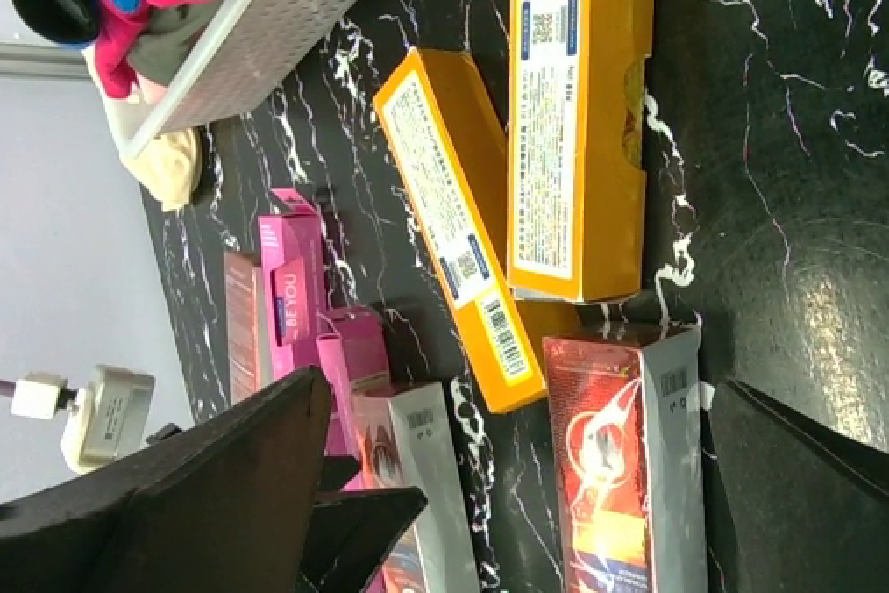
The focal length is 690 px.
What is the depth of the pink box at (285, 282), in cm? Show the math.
True size ≈ 4.6 cm
Opposite edges: (265, 285), (323, 279)
Size in pixels = √((323 - 265)² + (285 - 279)²) = 58 px
Distance = focal length × true size / size in pixels = 690 × 4.6 / 58 = 54.7 cm
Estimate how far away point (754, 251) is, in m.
0.277
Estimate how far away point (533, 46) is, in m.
0.289
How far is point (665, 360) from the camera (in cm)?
28.2
